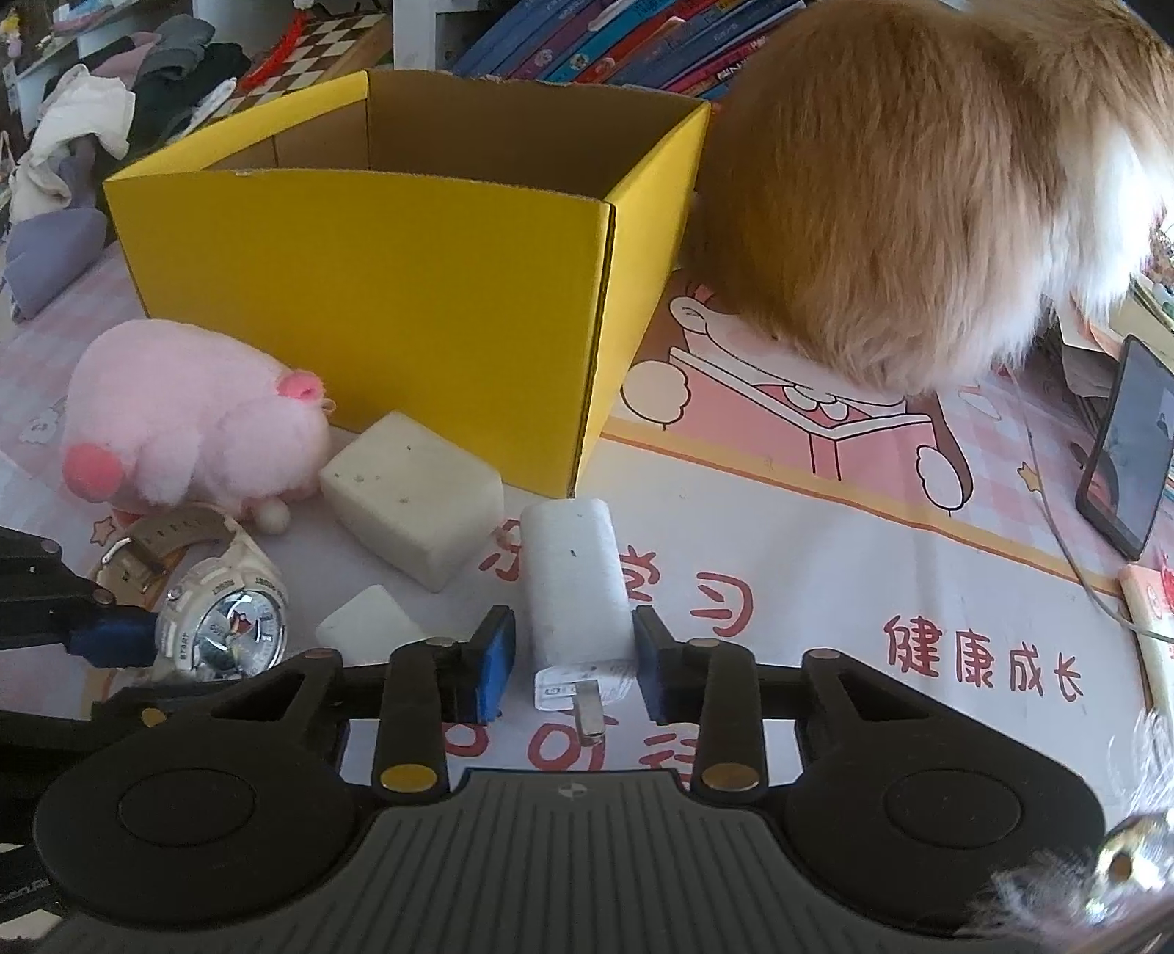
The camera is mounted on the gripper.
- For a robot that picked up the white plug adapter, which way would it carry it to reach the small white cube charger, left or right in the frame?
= left
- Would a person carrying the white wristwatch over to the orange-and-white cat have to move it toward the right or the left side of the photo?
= right
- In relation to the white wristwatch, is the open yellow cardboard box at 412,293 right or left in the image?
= right
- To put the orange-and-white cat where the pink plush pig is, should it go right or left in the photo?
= left
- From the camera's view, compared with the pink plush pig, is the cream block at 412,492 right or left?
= right
